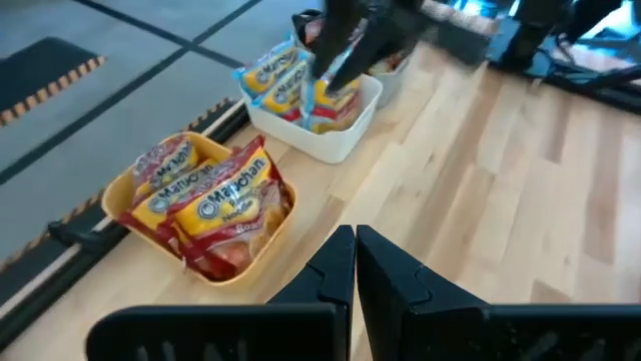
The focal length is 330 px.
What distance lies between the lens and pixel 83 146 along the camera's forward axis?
5.155 feet

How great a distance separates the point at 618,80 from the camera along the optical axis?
605 millimetres

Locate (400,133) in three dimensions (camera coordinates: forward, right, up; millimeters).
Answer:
(564, 134, 86)

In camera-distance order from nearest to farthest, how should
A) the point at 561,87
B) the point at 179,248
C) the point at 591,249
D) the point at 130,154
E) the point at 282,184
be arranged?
the point at 179,248, the point at 282,184, the point at 591,249, the point at 561,87, the point at 130,154

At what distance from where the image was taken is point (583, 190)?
1.671ft

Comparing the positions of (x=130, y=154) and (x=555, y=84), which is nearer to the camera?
(x=555, y=84)

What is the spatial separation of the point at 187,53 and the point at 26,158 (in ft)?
3.350

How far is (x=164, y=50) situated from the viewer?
6.646 feet

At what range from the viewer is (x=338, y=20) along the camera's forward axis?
25.2 cm

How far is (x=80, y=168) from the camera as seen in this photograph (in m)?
1.499

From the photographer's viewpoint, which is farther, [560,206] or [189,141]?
[560,206]

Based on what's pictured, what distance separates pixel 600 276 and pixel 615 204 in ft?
0.466

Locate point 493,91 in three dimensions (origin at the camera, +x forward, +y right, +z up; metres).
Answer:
(0.641, 0.339, 0.183)

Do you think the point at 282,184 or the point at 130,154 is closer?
the point at 282,184

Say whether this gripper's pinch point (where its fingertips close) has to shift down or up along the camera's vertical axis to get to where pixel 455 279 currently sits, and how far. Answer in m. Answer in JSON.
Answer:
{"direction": "down", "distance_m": 0.104}

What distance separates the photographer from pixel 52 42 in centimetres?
202.8

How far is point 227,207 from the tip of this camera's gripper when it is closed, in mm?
252

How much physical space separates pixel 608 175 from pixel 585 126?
11.5 centimetres

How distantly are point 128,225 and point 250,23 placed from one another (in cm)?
222.0

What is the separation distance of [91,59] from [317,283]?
2.458 m

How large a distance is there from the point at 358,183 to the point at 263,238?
0.193 meters

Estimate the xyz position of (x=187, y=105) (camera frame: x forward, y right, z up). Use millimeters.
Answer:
(1747, -732, 420)

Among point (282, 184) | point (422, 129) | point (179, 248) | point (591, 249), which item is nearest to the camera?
point (179, 248)

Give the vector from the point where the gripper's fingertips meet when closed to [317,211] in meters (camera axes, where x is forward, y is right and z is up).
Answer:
(0.358, -0.018, -0.021)

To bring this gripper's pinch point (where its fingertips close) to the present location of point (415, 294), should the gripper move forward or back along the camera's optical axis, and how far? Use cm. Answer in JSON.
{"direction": "back", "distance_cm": 4.8}

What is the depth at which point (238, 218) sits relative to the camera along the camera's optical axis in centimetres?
34.2

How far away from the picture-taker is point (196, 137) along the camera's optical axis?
0.435m
